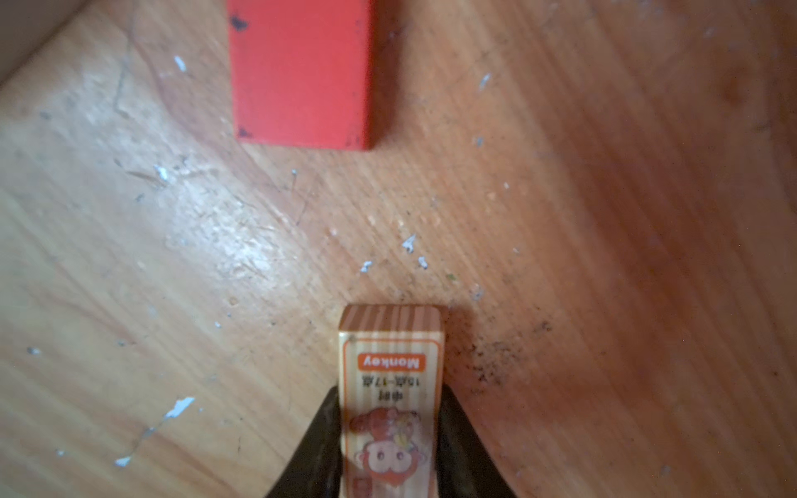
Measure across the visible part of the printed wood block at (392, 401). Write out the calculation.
True size ≈ 2.9 cm
Endpoints: (340, 401), (439, 402)
Size in pixels = √((439 − 340)² + (402 − 401)²) = 99 px
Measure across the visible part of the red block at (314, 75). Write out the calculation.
True size ≈ 3.0 cm
Endpoints: (231, 75), (370, 75)
Size in pixels = 370 − 231 = 139 px
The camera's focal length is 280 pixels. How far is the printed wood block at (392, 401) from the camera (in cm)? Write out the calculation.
Depth = focal length × true size ÷ size in pixels = 280 × 2.9 ÷ 99 = 8.2 cm
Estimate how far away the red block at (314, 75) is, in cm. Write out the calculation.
Depth = focal length × true size ÷ size in pixels = 280 × 3.0 ÷ 139 = 6.0 cm
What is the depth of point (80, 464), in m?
0.10
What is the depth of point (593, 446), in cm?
10.5
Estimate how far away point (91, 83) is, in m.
0.07
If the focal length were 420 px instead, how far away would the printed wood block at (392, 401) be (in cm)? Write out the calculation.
Depth = focal length × true size ÷ size in pixels = 420 × 2.9 ÷ 99 = 12.3 cm
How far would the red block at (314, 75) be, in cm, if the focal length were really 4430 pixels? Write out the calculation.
Depth = focal length × true size ÷ size in pixels = 4430 × 3.0 ÷ 139 = 95.6 cm
